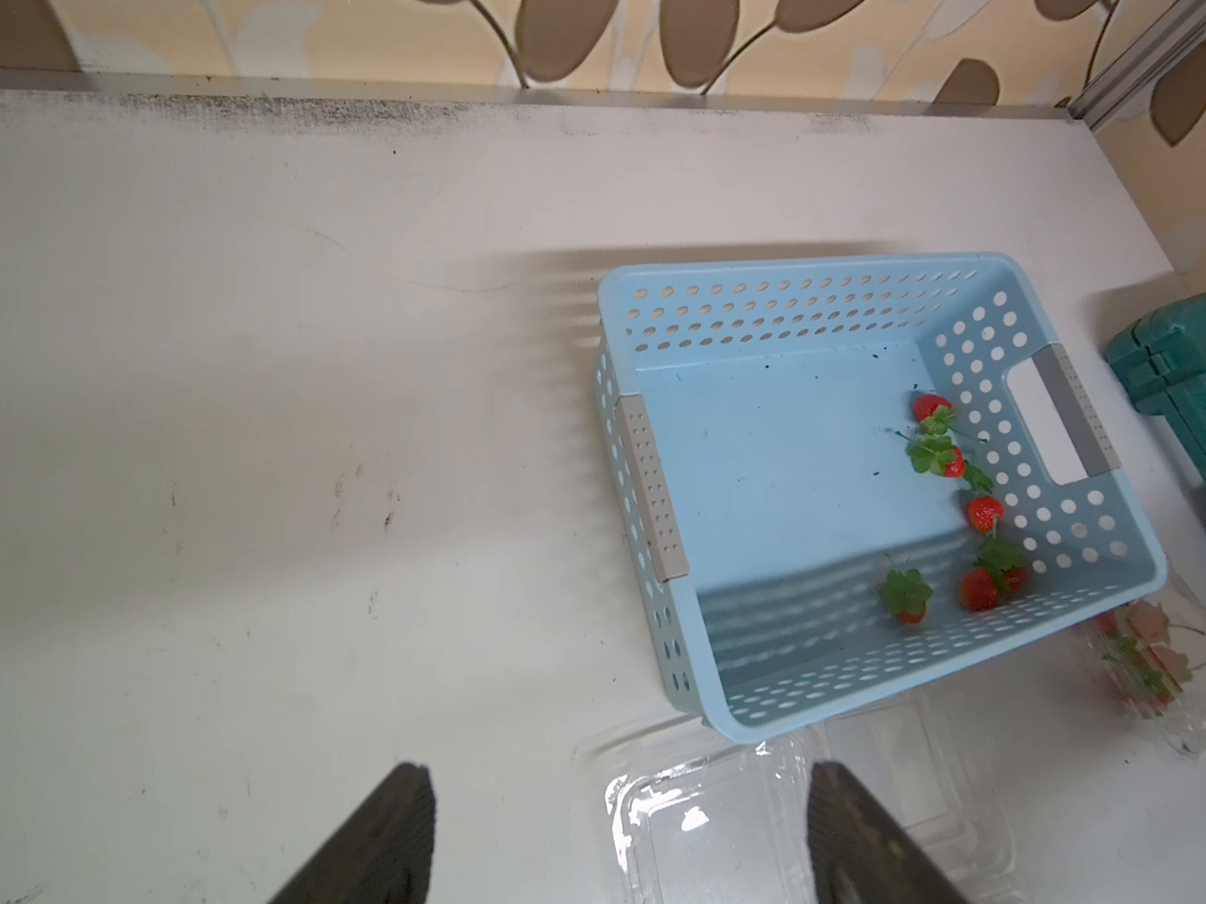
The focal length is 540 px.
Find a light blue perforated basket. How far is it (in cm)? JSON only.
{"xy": [797, 277], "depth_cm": 31.1}
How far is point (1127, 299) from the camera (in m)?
0.522
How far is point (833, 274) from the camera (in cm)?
31.9
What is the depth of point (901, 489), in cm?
37.1
